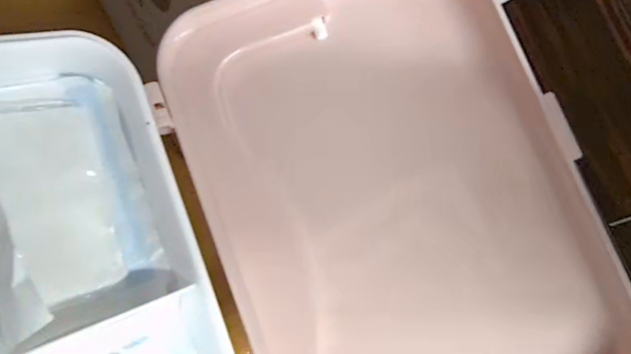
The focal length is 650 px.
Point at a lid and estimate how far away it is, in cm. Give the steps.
Position in the image: (450, 333)
Opposite edges: (234, 291), (575, 151)
Size in the image = sqrt((575 - 234)**2 + (291 - 151)**2) = 369 px
Actual size ~ 16.2 cm
Depth = focal length * actual size / size in the image = 650 * 16.2 / 369 = 28.5 cm
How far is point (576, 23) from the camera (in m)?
0.64
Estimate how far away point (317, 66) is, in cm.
31.4
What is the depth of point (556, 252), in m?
0.30
